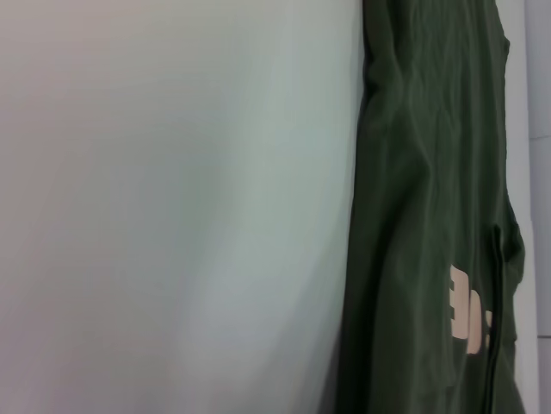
<question>What distance separates the spot at <192, 215> from the camera?</question>
<answer>Approx. 143 mm.</answer>
<question>Could you tell me how far apart the spot at <192, 215> and the spot at <424, 22> really are?</question>
<answer>Approx. 293 mm.</answer>
<question>For the spot at <424, 22> and the spot at <361, 370>, whose distance to the camera is larger?</question>
<answer>The spot at <424, 22>.</answer>
<question>Does the spot at <191, 262> or the spot at <314, 17> sit farther from the camera?</question>
<answer>The spot at <314, 17>.</answer>
<question>From where this photo was taken, how far away is the spot at <95, 353>?</question>
<answer>Approx. 113 mm.</answer>
